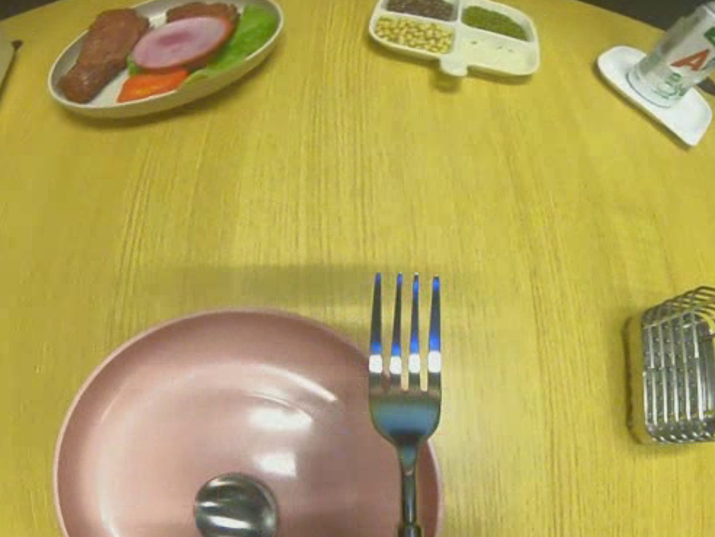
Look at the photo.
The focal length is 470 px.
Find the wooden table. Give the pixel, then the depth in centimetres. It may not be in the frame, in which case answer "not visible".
column 346, row 195, 31 centimeters
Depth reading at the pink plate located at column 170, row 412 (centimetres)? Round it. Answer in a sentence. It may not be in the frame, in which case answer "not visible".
The distance from the camera to the pink plate located at column 170, row 412 comes out to 22 centimeters.
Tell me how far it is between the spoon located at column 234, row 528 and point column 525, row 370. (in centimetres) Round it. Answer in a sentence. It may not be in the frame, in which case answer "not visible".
The direct distance between the spoon located at column 234, row 528 and point column 525, row 370 works out to 19 centimeters.
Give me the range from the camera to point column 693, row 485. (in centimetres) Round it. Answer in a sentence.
The picture puts point column 693, row 485 at a depth of 23 centimeters.
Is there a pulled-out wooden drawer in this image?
no
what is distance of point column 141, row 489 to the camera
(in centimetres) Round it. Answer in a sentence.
From the lens, point column 141, row 489 is about 20 centimeters away.
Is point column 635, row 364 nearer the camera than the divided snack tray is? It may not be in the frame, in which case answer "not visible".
yes
